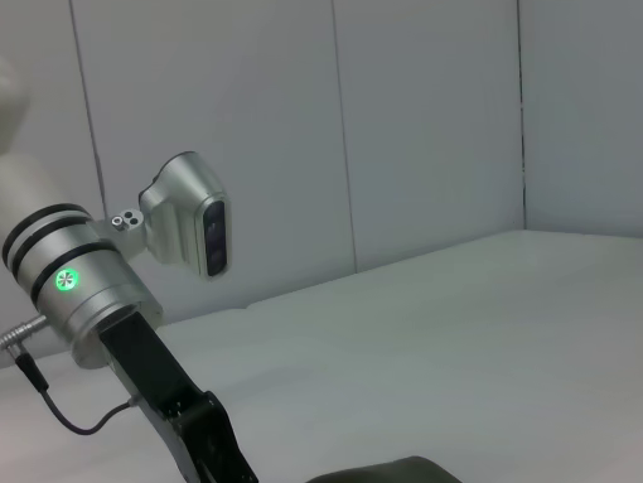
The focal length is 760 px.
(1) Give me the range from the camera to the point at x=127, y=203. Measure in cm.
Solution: 97.1 centimeters
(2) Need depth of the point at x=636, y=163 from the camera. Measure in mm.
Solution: 1192 millimeters
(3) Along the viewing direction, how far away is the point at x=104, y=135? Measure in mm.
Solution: 945 millimeters
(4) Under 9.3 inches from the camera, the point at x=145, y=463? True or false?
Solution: false
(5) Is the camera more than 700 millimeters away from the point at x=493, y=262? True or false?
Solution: true
